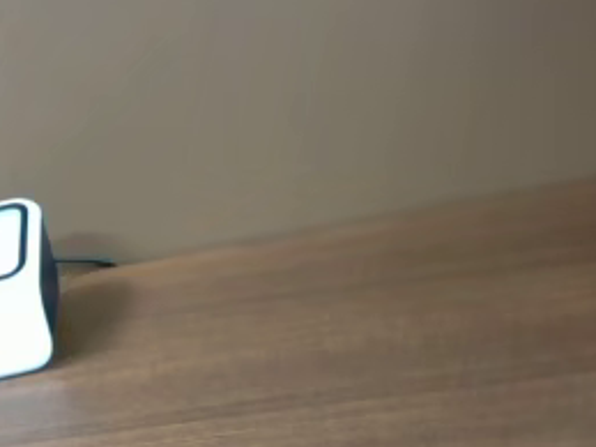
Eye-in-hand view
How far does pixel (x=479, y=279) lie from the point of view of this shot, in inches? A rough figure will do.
20
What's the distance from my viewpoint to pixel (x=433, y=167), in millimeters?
624
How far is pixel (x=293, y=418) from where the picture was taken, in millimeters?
405
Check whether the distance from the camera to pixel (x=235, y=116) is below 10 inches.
No.
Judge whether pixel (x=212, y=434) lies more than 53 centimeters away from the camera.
No.
